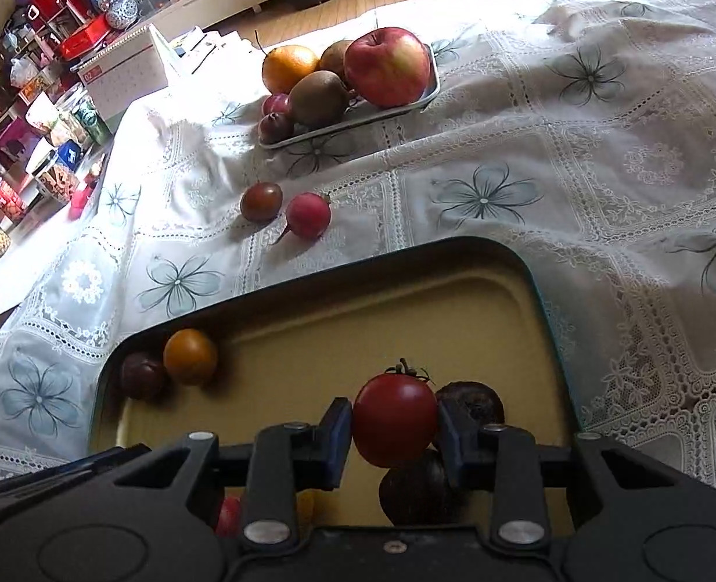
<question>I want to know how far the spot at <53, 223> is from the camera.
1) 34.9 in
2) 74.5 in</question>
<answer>1</answer>
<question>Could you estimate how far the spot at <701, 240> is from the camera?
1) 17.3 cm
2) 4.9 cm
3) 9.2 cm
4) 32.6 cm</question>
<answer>1</answer>
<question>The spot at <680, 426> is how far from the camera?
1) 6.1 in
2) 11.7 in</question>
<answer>1</answer>
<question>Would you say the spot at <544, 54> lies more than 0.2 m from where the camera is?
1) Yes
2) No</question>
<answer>1</answer>
